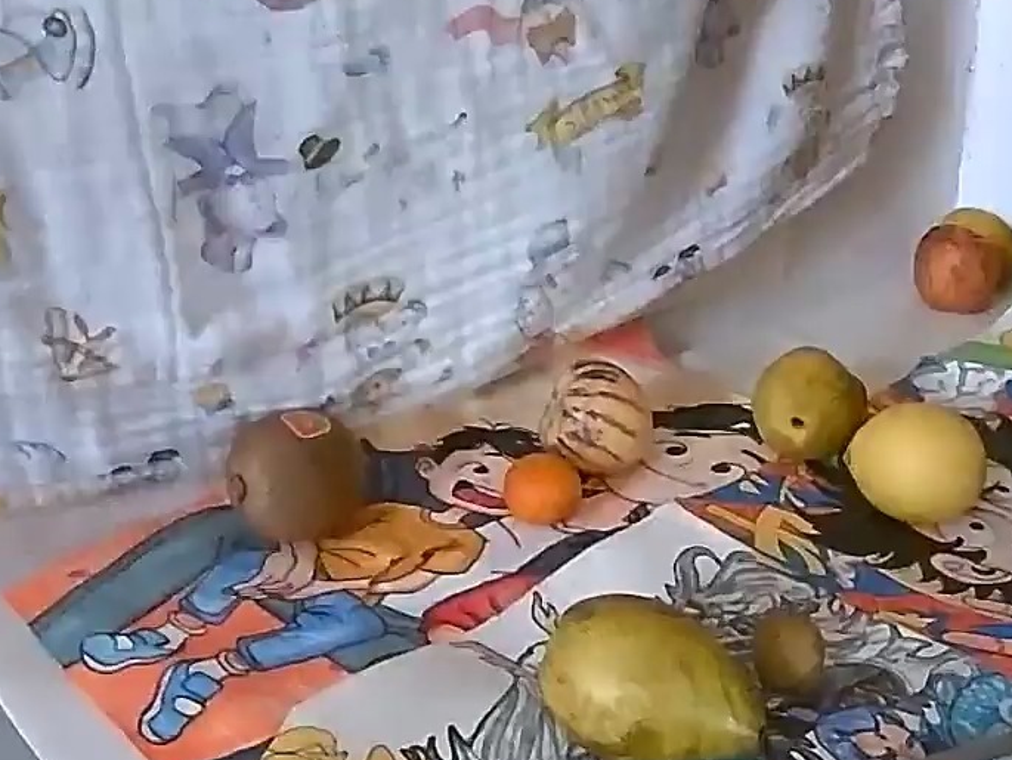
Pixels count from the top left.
- If this photo were rotated 90 degrees counterclockwise, would the small orange fruit located at x=544, y=485 be above or below the pale yellow fruit located at x=913, y=459?
= below
- If the arm carries something sideways from the dark brown fruit located at x=299, y=472 to the small orange fruit located at x=544, y=485, which direction does it move across the picture, left or right?
= right
- In a swap of the dark brown fruit located at x=299, y=472 and the pale yellow fruit located at x=913, y=459, is the pale yellow fruit located at x=913, y=459's trip across the image toward the right or left?
= left
